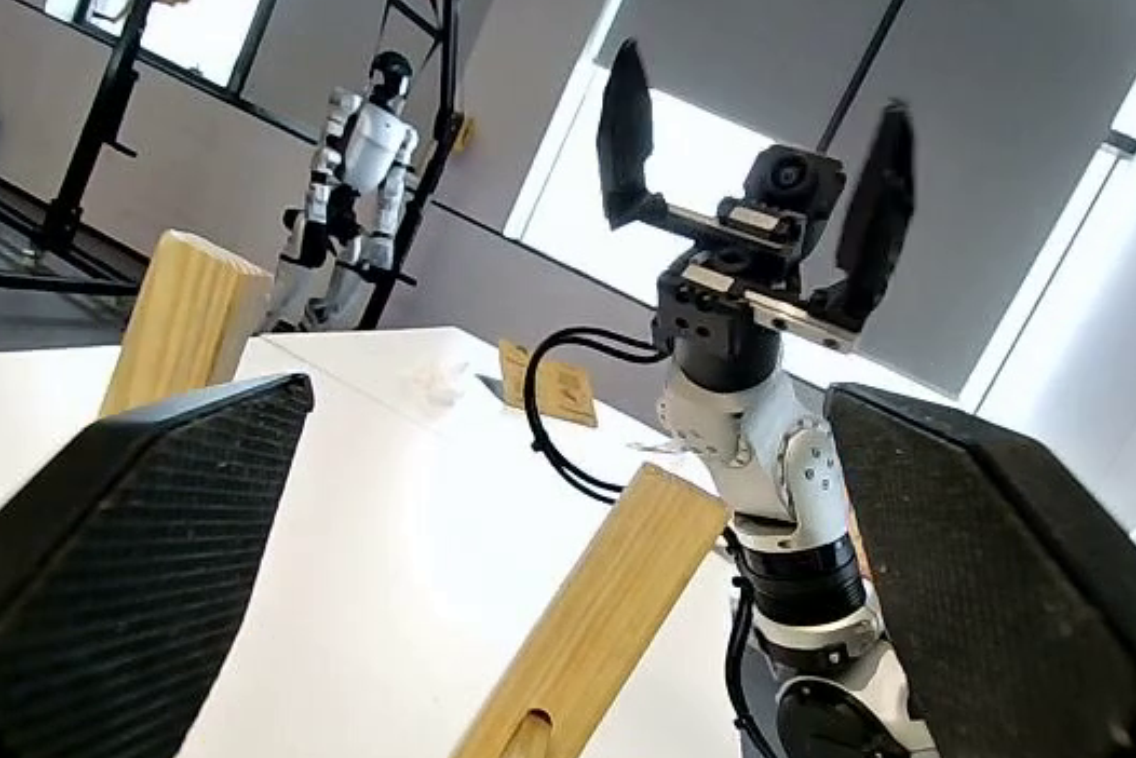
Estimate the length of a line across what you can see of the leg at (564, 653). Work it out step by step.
Physical size ~ 2.5 cm
Opposite edges: (531, 632), (620, 690)
Apparent size = sqrt((620 - 531)**2 + (690 - 632)**2) = 106 px
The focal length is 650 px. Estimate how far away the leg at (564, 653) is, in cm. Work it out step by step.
Depth = focal length * physical size / apparent size = 650 * 2.5 / 106 = 15.3 cm
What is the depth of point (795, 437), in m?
0.32
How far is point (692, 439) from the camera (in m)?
0.32
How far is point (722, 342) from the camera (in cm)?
25.8
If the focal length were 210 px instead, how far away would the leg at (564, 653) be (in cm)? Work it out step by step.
Depth = focal length * physical size / apparent size = 210 * 2.5 / 106 = 5.0 cm
